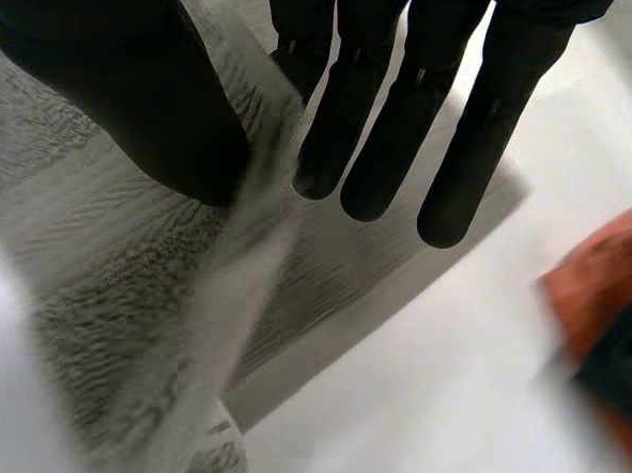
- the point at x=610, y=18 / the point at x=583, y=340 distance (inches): 16.6
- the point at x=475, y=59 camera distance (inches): 12.7
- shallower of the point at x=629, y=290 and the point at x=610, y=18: point at x=629, y=290
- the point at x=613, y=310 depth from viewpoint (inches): 9.6
